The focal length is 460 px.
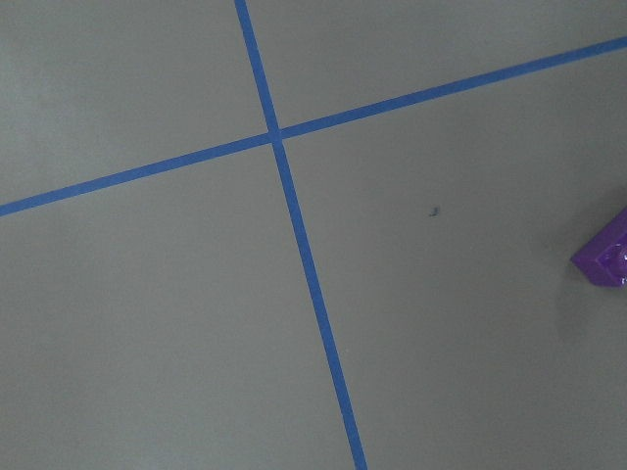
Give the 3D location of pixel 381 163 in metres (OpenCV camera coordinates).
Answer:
(0.061, -0.067, 0.410)

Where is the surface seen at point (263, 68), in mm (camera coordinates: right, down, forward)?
(-47, -156, 418)

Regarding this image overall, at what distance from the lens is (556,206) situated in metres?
0.403

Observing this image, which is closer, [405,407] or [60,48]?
[405,407]

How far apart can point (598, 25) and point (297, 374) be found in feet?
1.358

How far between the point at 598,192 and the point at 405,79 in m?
0.198

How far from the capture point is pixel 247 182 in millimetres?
414

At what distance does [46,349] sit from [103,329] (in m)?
0.056

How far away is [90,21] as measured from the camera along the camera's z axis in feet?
1.401

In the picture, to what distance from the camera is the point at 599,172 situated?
1.321 ft

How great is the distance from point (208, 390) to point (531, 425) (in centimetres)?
28.5

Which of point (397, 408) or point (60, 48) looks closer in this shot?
point (397, 408)

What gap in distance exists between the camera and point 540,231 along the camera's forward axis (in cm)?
40.2

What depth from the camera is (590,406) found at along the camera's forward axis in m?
0.394

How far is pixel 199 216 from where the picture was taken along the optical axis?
414 mm

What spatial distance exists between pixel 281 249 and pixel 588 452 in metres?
0.320

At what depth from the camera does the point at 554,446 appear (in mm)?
393

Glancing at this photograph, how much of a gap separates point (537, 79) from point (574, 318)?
8.46 inches

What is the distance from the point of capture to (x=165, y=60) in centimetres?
42.2

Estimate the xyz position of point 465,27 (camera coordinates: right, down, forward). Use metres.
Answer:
(0.138, -0.191, 0.413)
